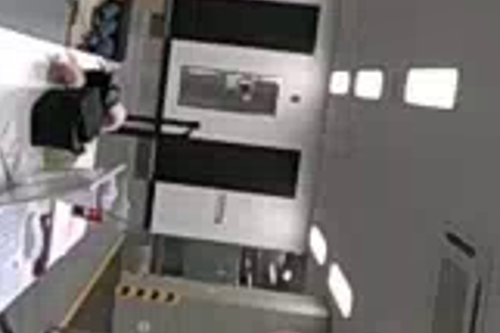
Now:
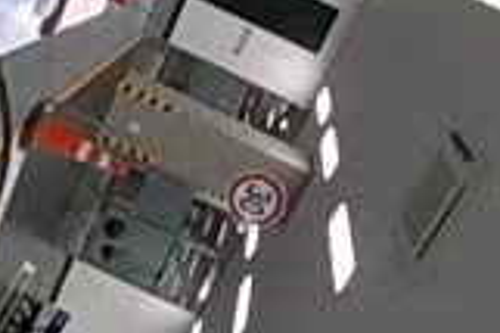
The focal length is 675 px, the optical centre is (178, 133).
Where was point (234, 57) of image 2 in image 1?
[217, 226]
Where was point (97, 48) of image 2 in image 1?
[86, 263]
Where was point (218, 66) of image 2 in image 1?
[206, 240]
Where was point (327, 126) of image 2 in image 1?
[329, 263]
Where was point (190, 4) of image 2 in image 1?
[161, 190]
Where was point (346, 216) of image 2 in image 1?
out of view
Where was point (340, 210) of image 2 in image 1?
out of view
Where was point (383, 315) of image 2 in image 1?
out of view
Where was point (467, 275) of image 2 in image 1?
out of view
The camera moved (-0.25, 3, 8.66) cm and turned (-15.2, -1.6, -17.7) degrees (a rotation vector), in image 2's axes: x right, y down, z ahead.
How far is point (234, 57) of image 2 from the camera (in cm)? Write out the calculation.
Same point in image 1: (217, 226)
Lens distortion: small
Corrected for the turn = (217, 226) rotated by (15.2, 1.6, 17.7) degrees = (233, 59)
Disparity in y = 59 − 57 = 2 px, too small to triangulate
Depth ≈ 892.5 cm
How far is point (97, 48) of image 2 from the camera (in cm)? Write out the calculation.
Same point in image 1: (86, 263)
Lens distortion: small
Corrected for the turn = (86, 263) rotated by (15.2, 1.6, 17.7) degrees = (98, 54)
Disparity in y = 54 − 48 = 6 px, too small to triangulate
Depth ≈ 656.6 cm
